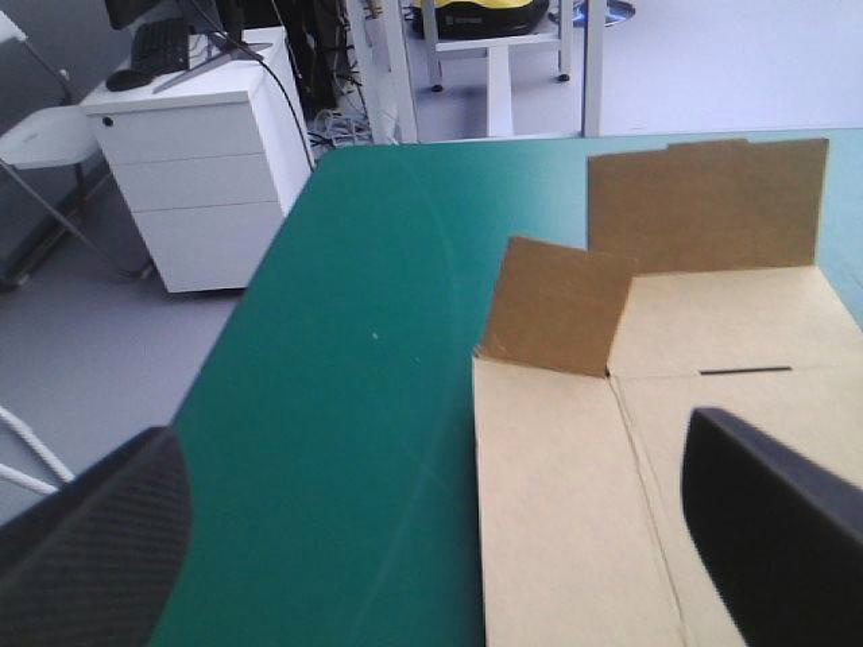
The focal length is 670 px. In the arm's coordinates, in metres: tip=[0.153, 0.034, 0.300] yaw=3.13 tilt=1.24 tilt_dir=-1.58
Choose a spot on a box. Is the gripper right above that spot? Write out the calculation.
Box: at (728, 325)
Spot straight below the gripper: below the picture
Offset right in the picture ~ 0.215 m
Offset up in the picture ~ 0.282 m
Picture right, in the arm's axes = (cos(yaw), sin(yaw)) = (cos(3.13), sin(3.13)) = (-1.000, 0.012)
Picture up, in the arm's axes = (-sin(yaw), cos(yaw)) = (-0.012, -1.000)
Move = offset right * picture right + offset up * picture up = 0.215 * (-1.000, 0.012) + 0.282 * (-0.012, -1.000) = (-0.218, -0.279) m
Goal = tip + move = (0.153, 0.034) + (-0.218, -0.279) = (-0.065, -0.245) m
Length of the move = sqrt((-0.218)**2 + (-0.279)**2) = 0.354 m
Lined up (within 0.02 m)? 0.354 >= 0.02, so no
